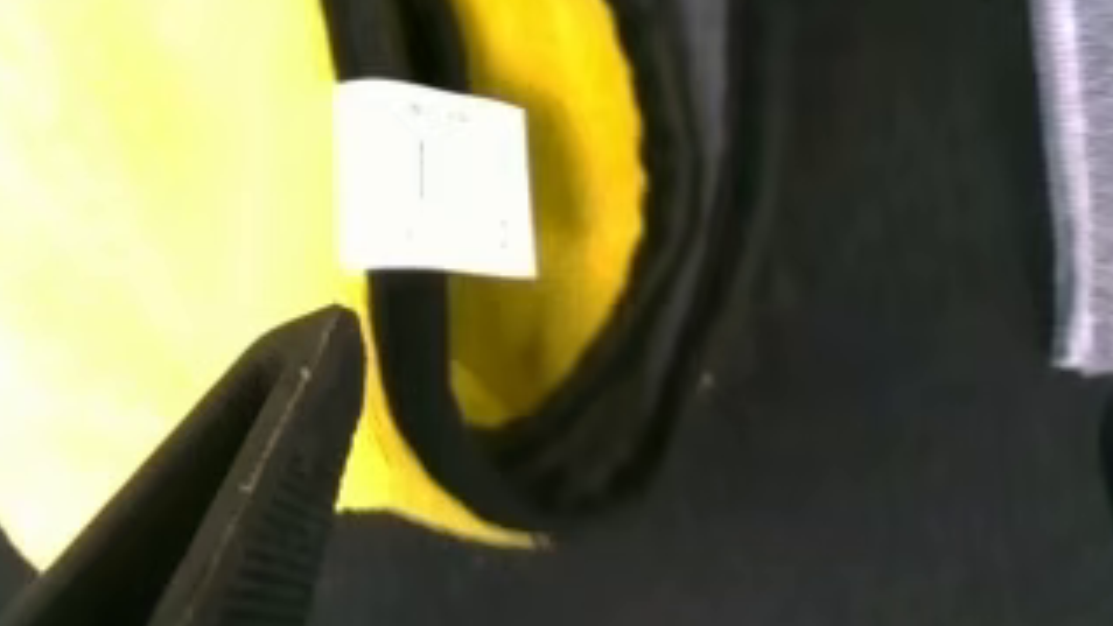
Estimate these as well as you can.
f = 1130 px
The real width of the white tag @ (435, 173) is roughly 2.5 centimetres.
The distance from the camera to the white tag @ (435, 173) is 14.3 centimetres.
